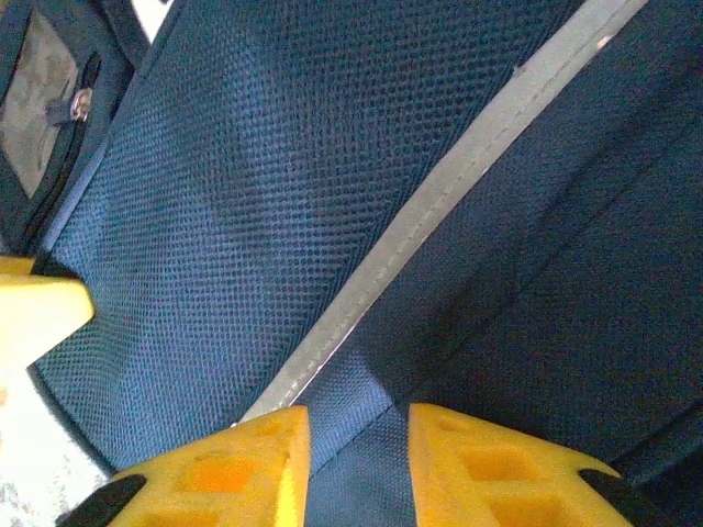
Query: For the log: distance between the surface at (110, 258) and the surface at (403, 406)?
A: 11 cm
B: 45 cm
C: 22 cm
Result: A
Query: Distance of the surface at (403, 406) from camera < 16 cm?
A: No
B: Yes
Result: B
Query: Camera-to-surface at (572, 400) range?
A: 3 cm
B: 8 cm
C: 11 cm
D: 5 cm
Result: B
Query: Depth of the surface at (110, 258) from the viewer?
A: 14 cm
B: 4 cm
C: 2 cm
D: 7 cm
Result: A
